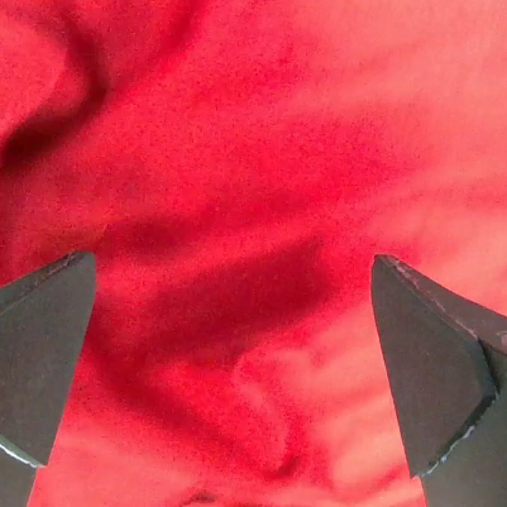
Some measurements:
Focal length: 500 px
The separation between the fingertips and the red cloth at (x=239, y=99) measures 5 centimeters.
